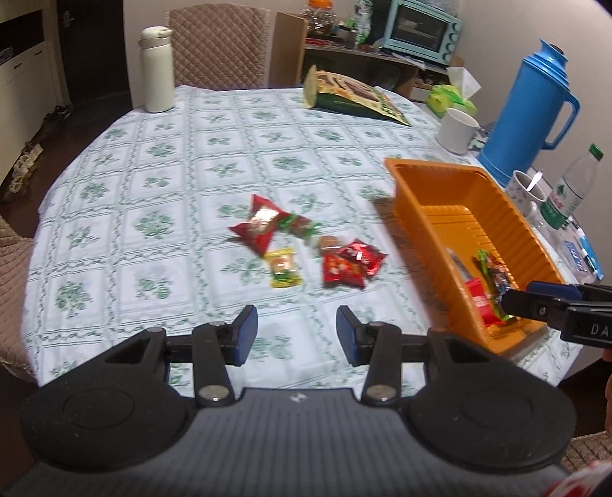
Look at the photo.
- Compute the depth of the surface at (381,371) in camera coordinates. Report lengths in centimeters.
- 6.9 cm
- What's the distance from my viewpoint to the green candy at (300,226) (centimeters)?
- 32.3 cm
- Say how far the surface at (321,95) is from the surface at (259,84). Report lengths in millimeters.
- 709 mm
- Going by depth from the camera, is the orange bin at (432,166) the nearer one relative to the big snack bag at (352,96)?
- yes
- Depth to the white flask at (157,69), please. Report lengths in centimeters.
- 43.5 cm
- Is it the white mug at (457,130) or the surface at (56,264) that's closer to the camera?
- the surface at (56,264)
